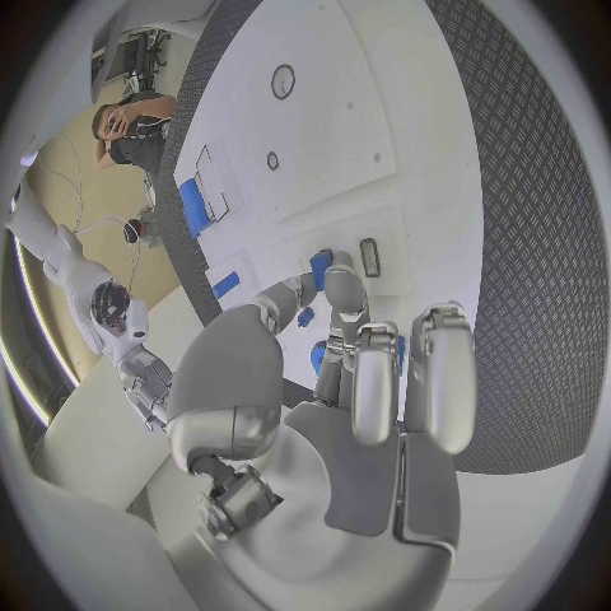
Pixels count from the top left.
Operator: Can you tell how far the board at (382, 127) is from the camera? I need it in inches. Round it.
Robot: 3
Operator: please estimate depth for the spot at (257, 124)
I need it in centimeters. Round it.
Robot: 11
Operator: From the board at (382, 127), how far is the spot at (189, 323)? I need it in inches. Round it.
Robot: 56
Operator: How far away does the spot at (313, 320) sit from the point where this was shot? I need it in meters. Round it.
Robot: 0.20
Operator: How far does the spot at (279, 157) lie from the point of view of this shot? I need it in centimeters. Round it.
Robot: 12
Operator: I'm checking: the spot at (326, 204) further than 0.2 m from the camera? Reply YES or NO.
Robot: NO
